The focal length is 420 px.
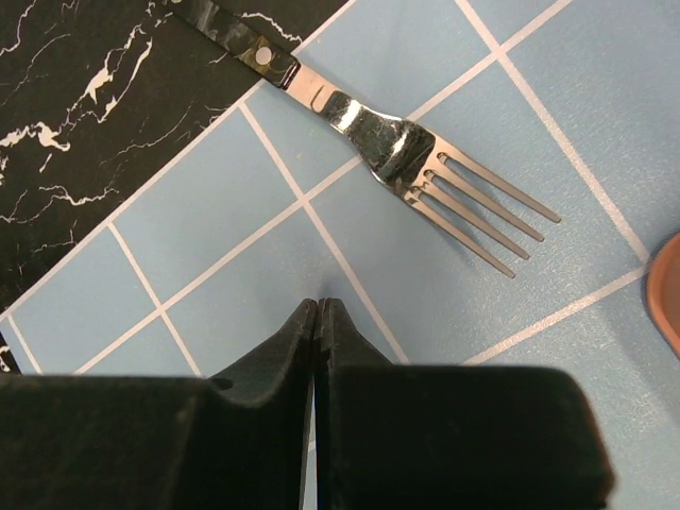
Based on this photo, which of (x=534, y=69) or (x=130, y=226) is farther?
(x=130, y=226)

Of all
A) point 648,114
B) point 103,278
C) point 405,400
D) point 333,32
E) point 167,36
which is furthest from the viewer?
point 103,278

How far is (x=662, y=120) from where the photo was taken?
0.12 m

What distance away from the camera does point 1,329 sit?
0.22 metres

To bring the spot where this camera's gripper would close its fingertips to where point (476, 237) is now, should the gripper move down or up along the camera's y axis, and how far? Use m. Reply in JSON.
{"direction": "up", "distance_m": 0.024}

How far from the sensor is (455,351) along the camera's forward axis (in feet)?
0.48

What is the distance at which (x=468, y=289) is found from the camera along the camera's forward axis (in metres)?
0.14

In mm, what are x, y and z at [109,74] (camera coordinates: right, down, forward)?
(-101, -81, 181)

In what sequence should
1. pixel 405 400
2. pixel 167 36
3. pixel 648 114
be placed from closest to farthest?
pixel 405 400
pixel 648 114
pixel 167 36

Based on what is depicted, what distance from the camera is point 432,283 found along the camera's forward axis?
0.15 metres

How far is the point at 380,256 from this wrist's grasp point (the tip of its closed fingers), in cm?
2.9

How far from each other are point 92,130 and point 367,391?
0.666 ft

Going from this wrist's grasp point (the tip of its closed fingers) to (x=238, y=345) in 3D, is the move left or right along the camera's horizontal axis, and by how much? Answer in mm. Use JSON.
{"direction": "left", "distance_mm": 34}

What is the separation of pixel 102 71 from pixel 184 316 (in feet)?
0.37

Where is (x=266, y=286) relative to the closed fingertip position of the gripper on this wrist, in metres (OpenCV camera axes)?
(-0.021, -0.006, 0.016)

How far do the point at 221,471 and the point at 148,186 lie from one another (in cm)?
17.1

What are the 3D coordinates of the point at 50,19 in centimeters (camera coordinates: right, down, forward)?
(-13.2, -10.9, 18.9)

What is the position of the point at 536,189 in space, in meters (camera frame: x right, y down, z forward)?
(0.063, -0.022, 0.133)

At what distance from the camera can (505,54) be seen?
132 mm

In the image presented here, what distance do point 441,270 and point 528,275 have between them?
2.8 cm

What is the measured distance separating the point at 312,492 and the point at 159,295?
120 millimetres

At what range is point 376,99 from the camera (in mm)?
146

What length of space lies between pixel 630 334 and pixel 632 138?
0.195 feet

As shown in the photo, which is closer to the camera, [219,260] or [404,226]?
[404,226]

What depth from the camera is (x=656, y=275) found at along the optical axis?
0.12 meters

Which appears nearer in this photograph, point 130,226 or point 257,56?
point 257,56

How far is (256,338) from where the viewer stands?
0.555ft
